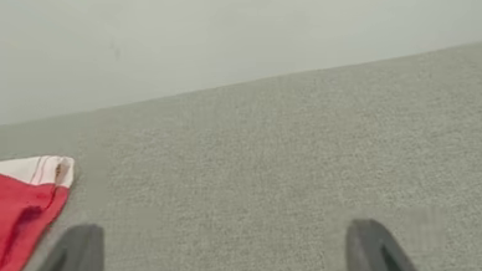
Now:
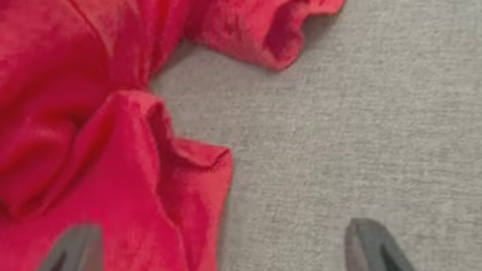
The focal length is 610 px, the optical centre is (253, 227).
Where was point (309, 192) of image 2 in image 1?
out of view
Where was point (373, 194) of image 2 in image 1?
out of view
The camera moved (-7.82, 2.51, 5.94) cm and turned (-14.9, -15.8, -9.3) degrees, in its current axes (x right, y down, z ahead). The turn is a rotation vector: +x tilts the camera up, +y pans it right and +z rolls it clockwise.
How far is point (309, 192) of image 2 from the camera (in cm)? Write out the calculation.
In image 1: out of view, so can't triangulate
Depth ≈ 17.1 cm
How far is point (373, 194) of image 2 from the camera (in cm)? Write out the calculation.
In image 1: out of view, so can't triangulate
Depth ≈ 16.5 cm
